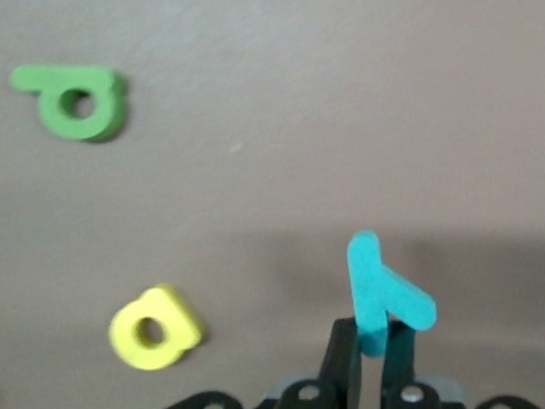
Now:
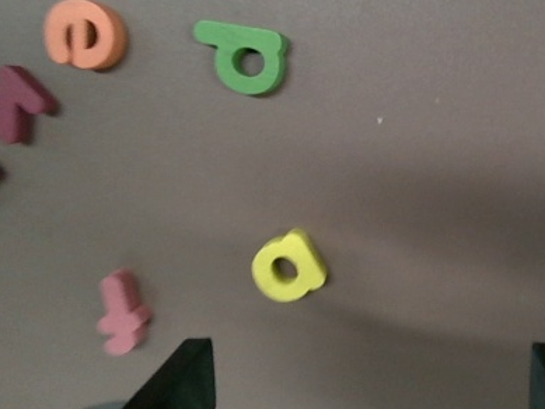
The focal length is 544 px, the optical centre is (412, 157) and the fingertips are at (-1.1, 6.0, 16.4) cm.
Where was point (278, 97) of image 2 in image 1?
[118, 139]
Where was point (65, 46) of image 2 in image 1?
out of view
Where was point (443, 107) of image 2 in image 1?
[306, 125]
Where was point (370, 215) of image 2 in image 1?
[242, 254]
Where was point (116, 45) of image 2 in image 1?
out of view
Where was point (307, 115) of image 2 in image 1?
[155, 154]
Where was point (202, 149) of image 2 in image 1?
[37, 209]
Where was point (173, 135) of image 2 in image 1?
[0, 198]
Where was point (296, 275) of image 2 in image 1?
[165, 336]
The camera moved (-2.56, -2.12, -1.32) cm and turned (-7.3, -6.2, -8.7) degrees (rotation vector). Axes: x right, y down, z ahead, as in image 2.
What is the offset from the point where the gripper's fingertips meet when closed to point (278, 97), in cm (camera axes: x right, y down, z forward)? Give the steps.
In image 1: (118, 139)
Lens distortion: small
Corrected for the turn = (118, 139) rotated by (7.3, 6.2, 8.7) degrees = (197, 33)
Disparity in x = 197 - 278 = -81 px
Pixels from centre = 197 - 412 = -215 px
Depth = (focal length * move right - pixels from centre * move ahead) / disparity = (544 * (-2.56) - (-215) * (-1.32)) / (-81) = (-1392.64 - 283.8) / (-81) = -1676.44 / (-81) = 20.7 cm
Right of the camera = (x - centre x) * depth / focal length = (278 - 412) * 20.7 / 544 = -5.1 cm
Down from the camera = (y - centre y) * depth / focal length = (97 - 157) * 20.7 / 544 = -2.3 cm
From the fingertips = (right, down, depth) - fingertips = (-5.1, -2.3, 20.7) - (-1.1, 6.0, 16.4) = (-4.0, -8.3, 4.3) cm
Would the fingertips close on that exact spot? no
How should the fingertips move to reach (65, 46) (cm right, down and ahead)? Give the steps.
In image 1: out of view, so can't triangulate
Depth by eye ~ 19.6 cm
Right of the camera ~ -12.7 cm
Down from the camera ~ -4.0 cm
From the fingertips = (right, down, depth) - fingertips = (-12.7, -4.0, 19.6) - (-1.1, 6.0, 16.4) = (-11.6, -10.0, 3.2) cm
Would the fingertips close on that exact spot? no
